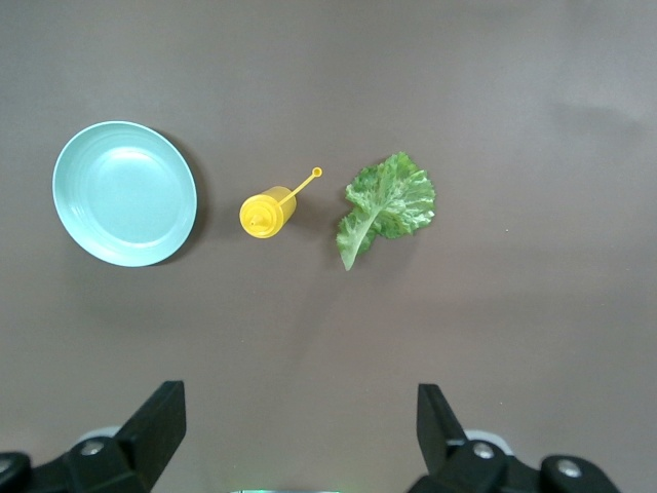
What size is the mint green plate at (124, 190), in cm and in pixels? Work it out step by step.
True span ≈ 19.9 cm
Opposite edges: (71, 140), (178, 248)
Span in pixels = √((178 - 71)² + (248 - 140)²) = 152 px
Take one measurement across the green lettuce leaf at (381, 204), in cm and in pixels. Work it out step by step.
True span ≈ 14.0 cm
Opposite edges: (338, 229), (427, 179)
Span in pixels = √((427 - 338)² + (229 - 179)²) = 102 px
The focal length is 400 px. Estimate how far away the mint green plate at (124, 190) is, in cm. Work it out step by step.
Distance from the camera = focal length · true span / span in pixels = 400 · 19.9 / 152 = 52.4 cm
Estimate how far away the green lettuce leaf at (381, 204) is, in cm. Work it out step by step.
Distance from the camera = focal length · true span / span in pixels = 400 · 14.0 / 102 = 54.9 cm
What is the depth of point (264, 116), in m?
0.54
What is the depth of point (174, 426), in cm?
14.1
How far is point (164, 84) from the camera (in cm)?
53.3
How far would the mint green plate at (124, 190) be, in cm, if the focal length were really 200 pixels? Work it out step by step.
Distance from the camera = focal length · true span / span in pixels = 200 · 19.9 / 152 = 26.2 cm
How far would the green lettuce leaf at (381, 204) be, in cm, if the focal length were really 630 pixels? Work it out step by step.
Distance from the camera = focal length · true span / span in pixels = 630 · 14.0 / 102 = 86.5 cm
